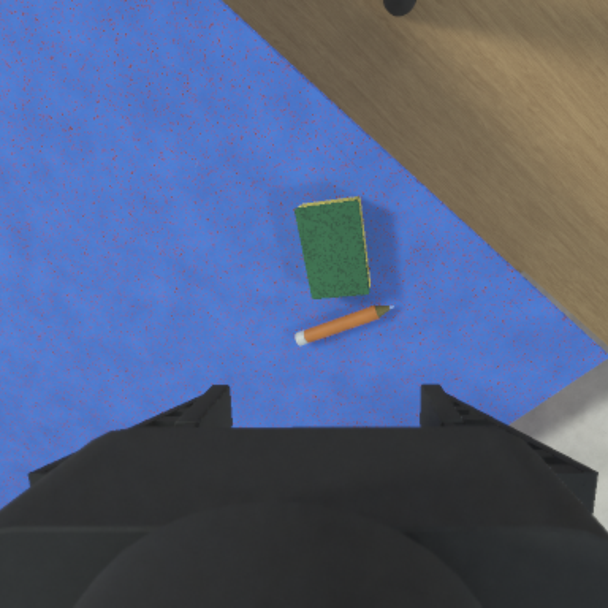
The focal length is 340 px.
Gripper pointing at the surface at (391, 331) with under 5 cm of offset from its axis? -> No.
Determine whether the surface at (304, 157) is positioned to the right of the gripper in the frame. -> No.
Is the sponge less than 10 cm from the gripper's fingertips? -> No.
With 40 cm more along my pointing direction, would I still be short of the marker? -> No.
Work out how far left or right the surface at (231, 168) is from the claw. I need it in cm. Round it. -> Left: 12 cm.
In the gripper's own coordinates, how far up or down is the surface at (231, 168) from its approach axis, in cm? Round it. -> Up: 15 cm.
